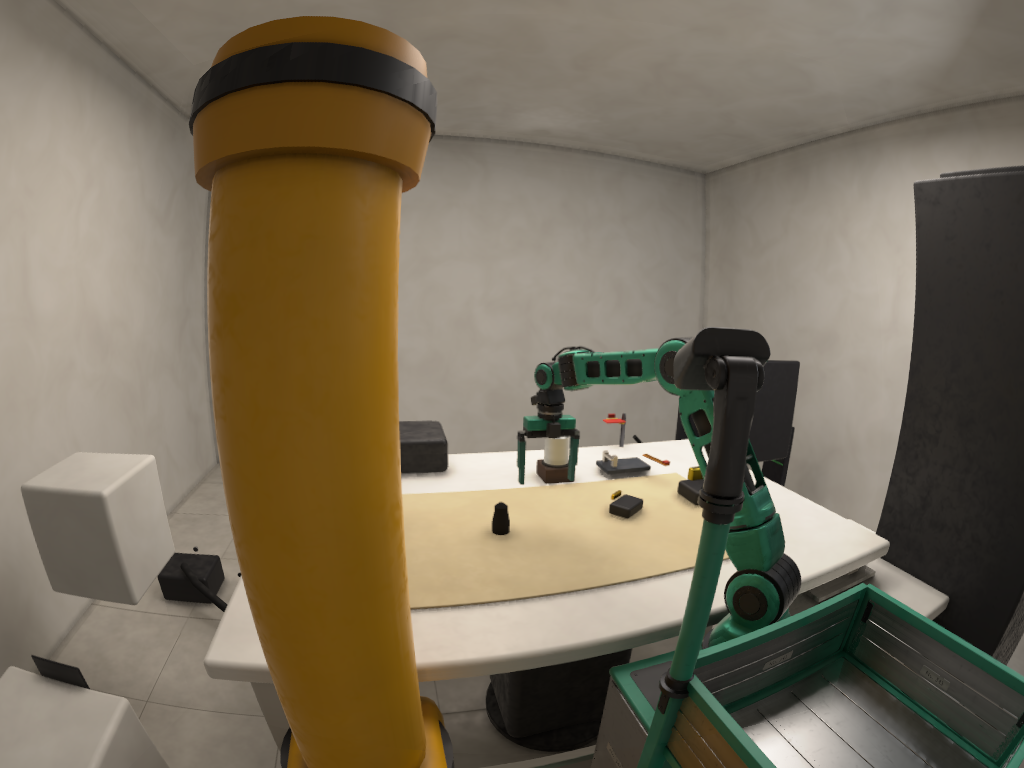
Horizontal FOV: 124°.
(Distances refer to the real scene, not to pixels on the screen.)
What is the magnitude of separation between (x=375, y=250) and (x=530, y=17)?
2.26 meters

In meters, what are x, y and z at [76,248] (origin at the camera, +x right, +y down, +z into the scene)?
(-2.236, -0.696, 1.615)

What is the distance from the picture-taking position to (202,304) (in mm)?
3459

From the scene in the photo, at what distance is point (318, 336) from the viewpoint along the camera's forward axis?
403 millimetres

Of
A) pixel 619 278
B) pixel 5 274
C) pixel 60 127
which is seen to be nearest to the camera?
pixel 5 274

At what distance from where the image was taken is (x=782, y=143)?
3.15 meters

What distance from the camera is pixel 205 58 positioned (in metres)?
1.88

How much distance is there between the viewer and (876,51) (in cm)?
148.9

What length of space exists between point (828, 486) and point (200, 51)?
5167 mm

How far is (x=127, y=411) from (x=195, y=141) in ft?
9.22

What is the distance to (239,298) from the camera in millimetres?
381

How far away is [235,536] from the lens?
17.65 inches

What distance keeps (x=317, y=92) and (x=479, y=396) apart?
3.95 m

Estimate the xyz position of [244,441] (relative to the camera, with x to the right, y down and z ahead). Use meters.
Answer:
(-0.260, 0.056, 0.406)

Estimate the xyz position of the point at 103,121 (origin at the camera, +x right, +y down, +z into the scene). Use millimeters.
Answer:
(-2246, -1443, 1605)

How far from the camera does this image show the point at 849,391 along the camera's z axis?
9.411 feet

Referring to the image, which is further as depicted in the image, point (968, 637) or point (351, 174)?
point (968, 637)

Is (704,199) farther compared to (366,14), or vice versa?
(704,199)

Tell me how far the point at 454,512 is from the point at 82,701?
118.0cm

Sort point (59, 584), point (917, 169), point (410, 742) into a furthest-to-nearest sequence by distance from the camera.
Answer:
point (917, 169)
point (59, 584)
point (410, 742)

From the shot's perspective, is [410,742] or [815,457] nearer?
[410,742]

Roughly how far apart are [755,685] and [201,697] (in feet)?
6.22

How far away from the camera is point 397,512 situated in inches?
20.48
